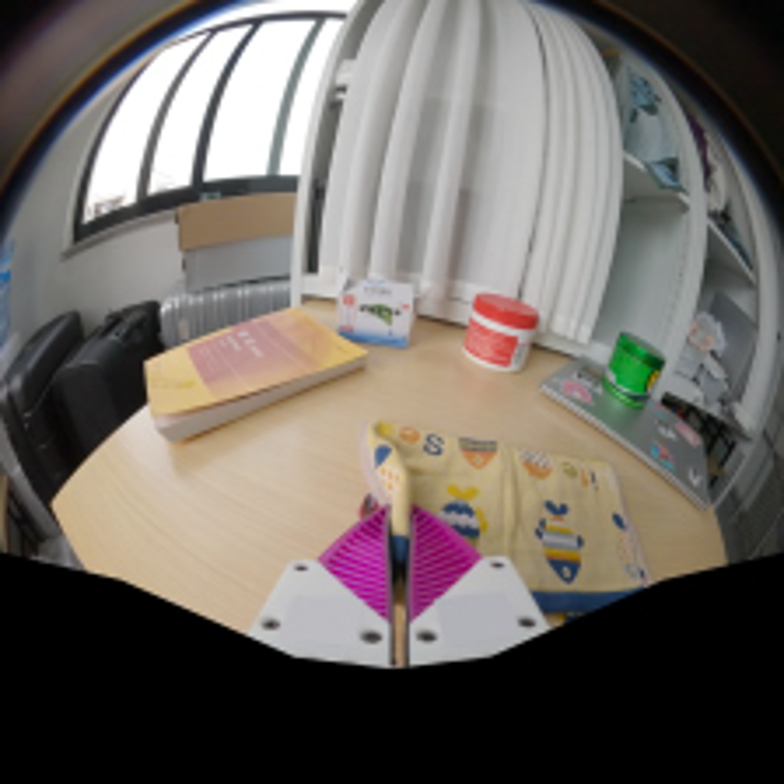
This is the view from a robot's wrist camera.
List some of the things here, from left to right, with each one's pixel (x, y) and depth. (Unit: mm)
1. silver suitcase: [183, 316], 628 mm
2. yellow book: [222, 376], 276 mm
3. cardboard box: [232, 239], 616 mm
4. small white box: [369, 309], 406 mm
5. white jar red lid: [509, 313], 367 mm
6. green can: [635, 365], 331 mm

